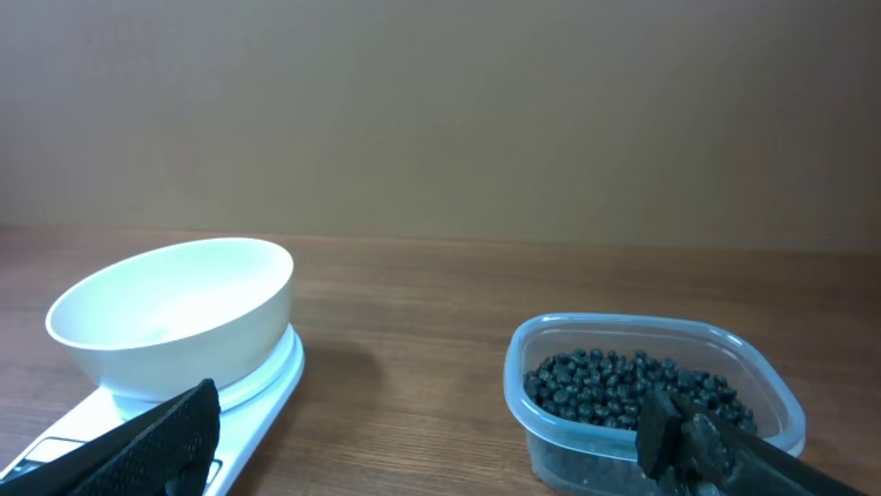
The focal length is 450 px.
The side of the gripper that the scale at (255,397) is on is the left.
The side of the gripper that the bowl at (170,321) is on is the left.
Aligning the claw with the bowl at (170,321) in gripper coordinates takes 237 millimeters left and 151 millimeters down.
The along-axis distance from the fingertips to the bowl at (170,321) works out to 256 millimeters.
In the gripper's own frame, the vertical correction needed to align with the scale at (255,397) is 170 millimeters down.
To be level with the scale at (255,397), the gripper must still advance 184 millimeters.
